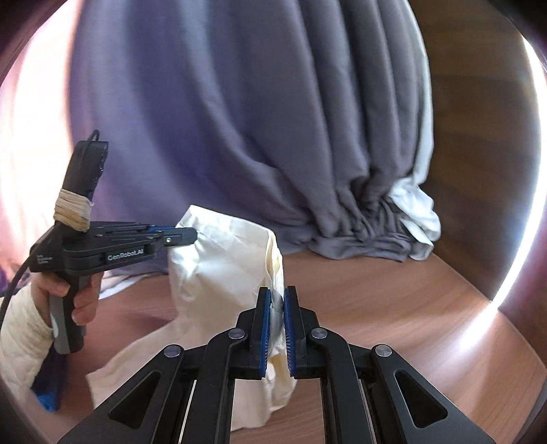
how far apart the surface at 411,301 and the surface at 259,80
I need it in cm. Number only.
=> 47.1
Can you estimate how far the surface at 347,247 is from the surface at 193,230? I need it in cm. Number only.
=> 35.2
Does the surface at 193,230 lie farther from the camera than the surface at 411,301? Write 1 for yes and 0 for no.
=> 0
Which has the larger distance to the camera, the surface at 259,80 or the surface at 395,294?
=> surface at 395,294
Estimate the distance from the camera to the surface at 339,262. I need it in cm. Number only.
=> 44.9
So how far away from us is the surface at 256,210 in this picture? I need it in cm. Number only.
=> 44.3
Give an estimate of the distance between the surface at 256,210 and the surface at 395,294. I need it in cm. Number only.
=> 33.0
